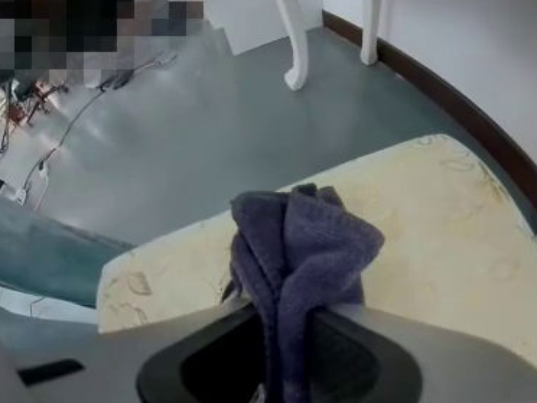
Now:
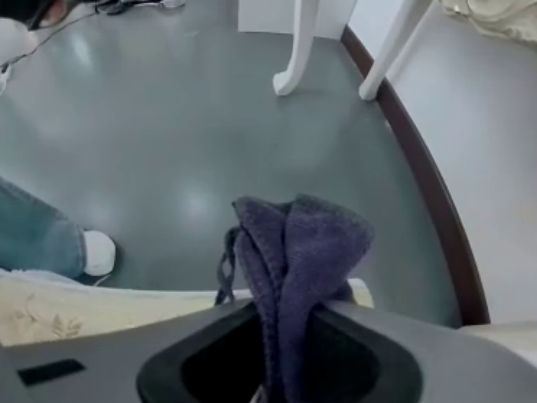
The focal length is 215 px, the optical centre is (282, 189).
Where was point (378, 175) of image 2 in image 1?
[411, 121]
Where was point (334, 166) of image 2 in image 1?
[369, 129]
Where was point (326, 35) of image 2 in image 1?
[312, 25]
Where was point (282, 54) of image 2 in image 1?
[283, 55]
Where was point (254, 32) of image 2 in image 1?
[249, 50]
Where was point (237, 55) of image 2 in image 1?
[243, 75]
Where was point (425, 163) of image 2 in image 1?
[446, 95]
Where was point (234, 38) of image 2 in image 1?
[232, 62]
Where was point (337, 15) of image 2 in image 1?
[312, 5]
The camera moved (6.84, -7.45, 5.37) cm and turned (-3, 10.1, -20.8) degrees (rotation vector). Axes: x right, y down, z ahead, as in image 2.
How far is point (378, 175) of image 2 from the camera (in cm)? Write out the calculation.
In image 1: (411, 121)
Lens distortion: too large to triangulate
Estimated depth ≈ 70.7 cm
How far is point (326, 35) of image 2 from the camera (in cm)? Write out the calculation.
In image 1: (312, 25)
Lens distortion: too large to triangulate
Estimated depth ≈ 107.7 cm
